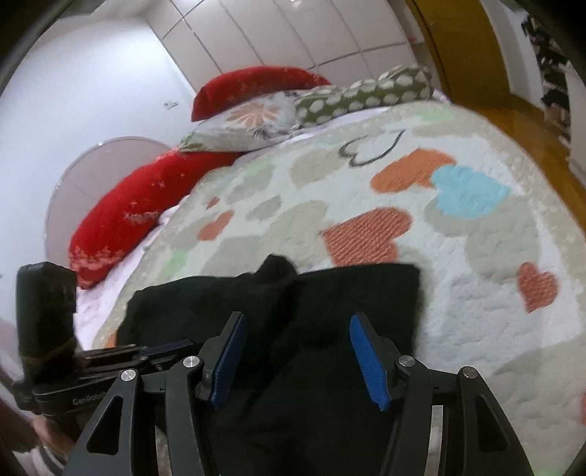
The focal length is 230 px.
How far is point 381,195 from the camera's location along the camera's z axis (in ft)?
0.778

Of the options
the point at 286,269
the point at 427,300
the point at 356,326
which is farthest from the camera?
the point at 286,269

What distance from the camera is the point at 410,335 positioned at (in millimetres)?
126

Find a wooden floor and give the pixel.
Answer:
[531,147]

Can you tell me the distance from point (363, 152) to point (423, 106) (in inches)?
9.65

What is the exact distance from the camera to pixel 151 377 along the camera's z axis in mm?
66

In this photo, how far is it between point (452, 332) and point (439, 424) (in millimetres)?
61

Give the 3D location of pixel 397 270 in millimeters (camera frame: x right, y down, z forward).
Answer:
(77, 7, 156)

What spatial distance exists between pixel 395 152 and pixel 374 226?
15.8 centimetres

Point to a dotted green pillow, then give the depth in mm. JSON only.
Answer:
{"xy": [367, 95], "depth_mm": 453}

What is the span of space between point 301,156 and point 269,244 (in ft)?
0.809

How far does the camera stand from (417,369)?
68mm

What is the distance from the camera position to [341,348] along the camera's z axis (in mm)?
138

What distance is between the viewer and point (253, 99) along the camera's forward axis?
67.8 centimetres

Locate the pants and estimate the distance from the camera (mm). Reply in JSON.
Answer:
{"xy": [348, 303], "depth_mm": 155}

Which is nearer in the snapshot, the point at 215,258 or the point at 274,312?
the point at 274,312

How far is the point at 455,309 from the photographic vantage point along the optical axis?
12.5cm

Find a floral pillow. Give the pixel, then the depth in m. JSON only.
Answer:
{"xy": [249, 121], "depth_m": 0.618}

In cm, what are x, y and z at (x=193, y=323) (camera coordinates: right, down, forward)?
(-11.0, 6.9, 22.4)

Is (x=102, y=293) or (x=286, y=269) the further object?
(x=102, y=293)

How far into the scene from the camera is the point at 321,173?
1.137 ft
